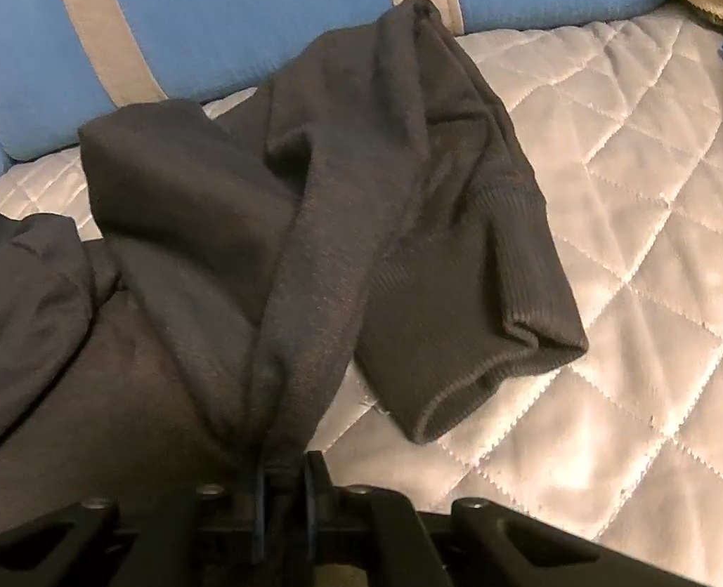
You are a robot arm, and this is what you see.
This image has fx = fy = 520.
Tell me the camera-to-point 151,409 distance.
18.4 centimeters
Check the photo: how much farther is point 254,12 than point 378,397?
13.6 centimeters
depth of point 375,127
20.6 centimeters
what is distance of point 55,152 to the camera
40.7 centimeters
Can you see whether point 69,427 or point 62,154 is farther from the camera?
point 62,154
